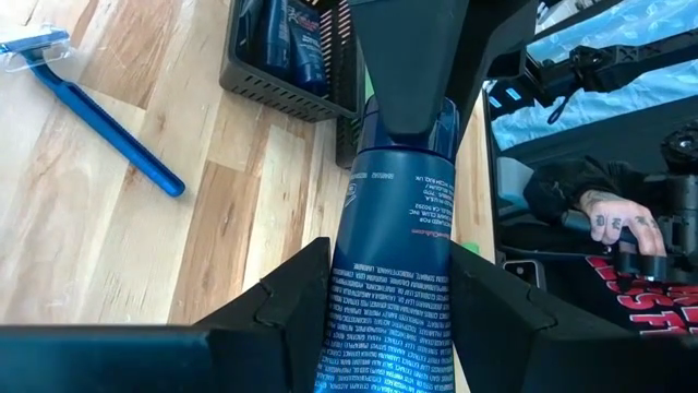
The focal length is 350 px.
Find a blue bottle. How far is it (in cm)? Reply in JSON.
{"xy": [386, 347], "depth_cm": 8.3}
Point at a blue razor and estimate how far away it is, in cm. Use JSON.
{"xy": [29, 47], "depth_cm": 18.7}
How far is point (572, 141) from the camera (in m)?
2.137
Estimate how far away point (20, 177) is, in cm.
18.3
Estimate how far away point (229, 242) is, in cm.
24.9
